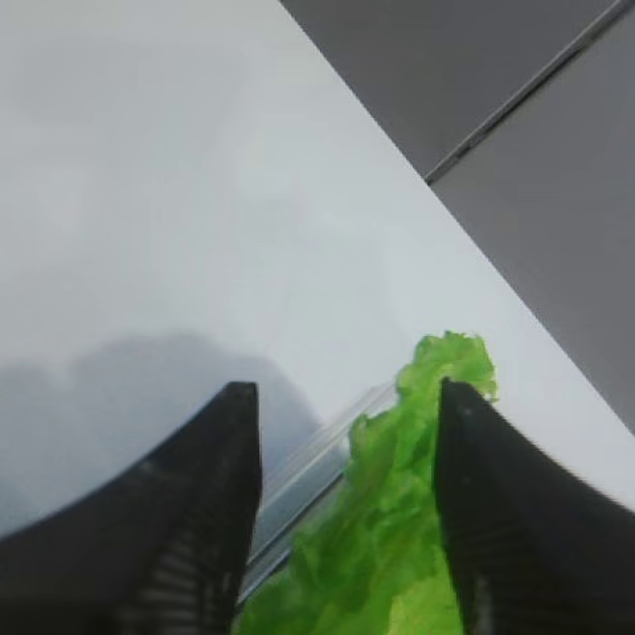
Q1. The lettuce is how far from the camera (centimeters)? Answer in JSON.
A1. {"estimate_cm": 13.0}

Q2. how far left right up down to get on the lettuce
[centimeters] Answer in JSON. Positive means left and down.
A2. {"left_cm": -0.3, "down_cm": 3.1}

